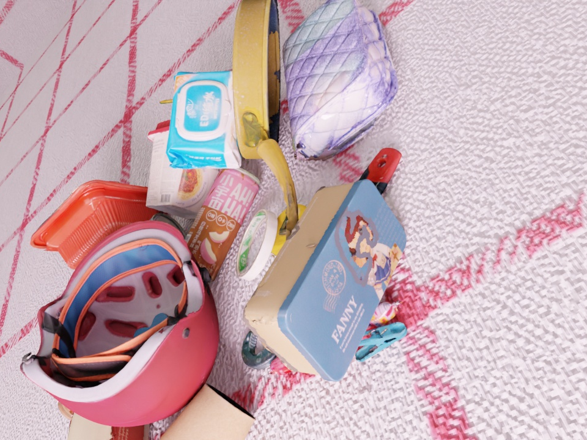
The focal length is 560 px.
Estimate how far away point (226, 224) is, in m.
0.694
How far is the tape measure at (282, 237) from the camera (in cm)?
63.0
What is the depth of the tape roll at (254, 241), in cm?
65.5
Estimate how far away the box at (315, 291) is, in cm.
48.6
